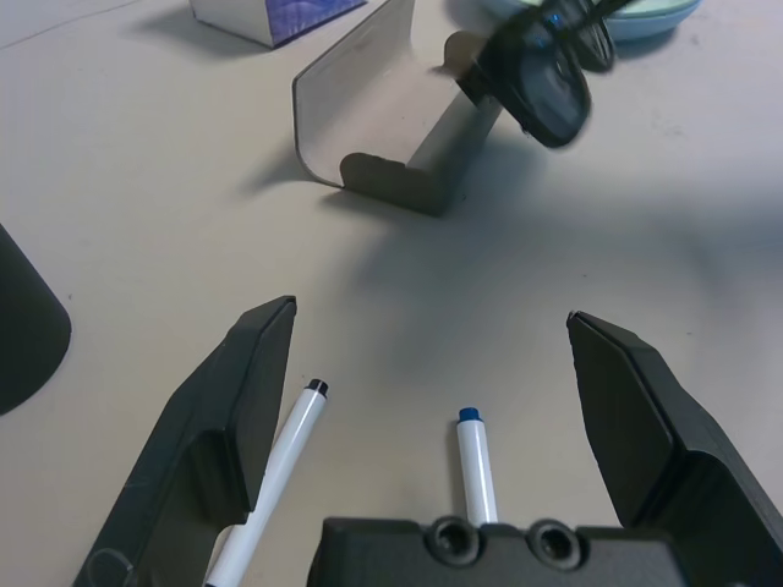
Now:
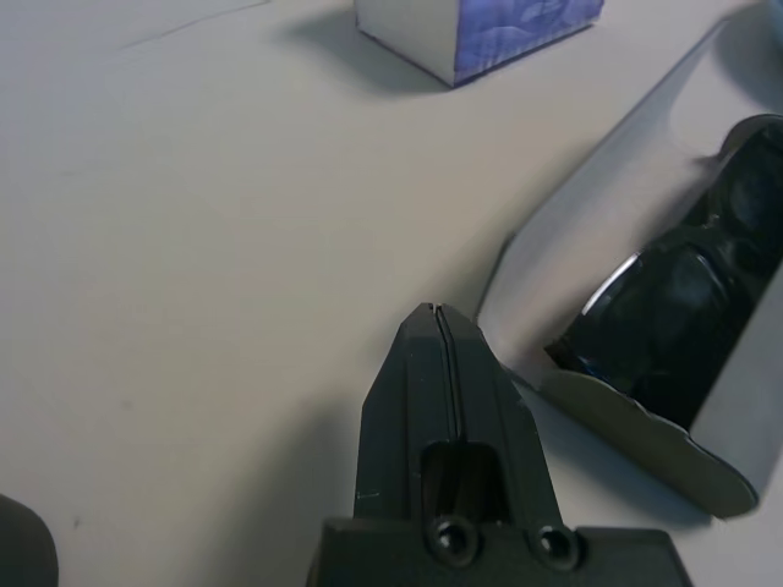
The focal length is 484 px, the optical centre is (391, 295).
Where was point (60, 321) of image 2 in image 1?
[14, 215]
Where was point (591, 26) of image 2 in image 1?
[365, 3]
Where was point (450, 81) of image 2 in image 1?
[271, 44]
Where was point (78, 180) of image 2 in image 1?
out of view
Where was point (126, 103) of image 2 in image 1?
[15, 86]
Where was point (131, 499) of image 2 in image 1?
[101, 285]
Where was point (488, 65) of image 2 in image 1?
[295, 31]
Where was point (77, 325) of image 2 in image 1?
[29, 216]
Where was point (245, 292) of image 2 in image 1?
[150, 177]
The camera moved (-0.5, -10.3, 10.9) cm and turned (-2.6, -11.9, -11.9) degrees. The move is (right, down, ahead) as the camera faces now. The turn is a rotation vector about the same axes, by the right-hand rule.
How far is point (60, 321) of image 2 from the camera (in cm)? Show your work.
Match in image 1: (14, 215)
Lens distortion: small
With the camera's turn undone = (14, 215) rotated by (2.6, 11.9, 11.9) degrees = (174, 145)
Shift in y = 145 - 321 = -176 px
Pixels from centre = 145 - 295 = -150 px
Depth = (focal length · move down - pixels from centre · move ahead) / shift = (484 · (-10.3) - (-150) · 10.9) / (-176) = (-4985.2 - (-1635)) / (-176) = -3350.2 / (-176) = 19.0 cm
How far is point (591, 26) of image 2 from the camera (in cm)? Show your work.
Match in image 1: (365, 3)
Lens distortion: small
With the camera's turn undone = (365, 3) rotated by (2.6, 11.9, 11.9) degrees = (533, -24)
Shift in x = 533 - 591 = -58 px
Pixels from centre = 533 - 391 = 142 px
Depth = (focal length · move right - pixels from centre · move ahead) / shift = (484 · (-0.5) - 142 · 10.9) / (-58) = (-242 - 1547.8) / (-58) = -1789.8 / (-58) = 30.9 cm
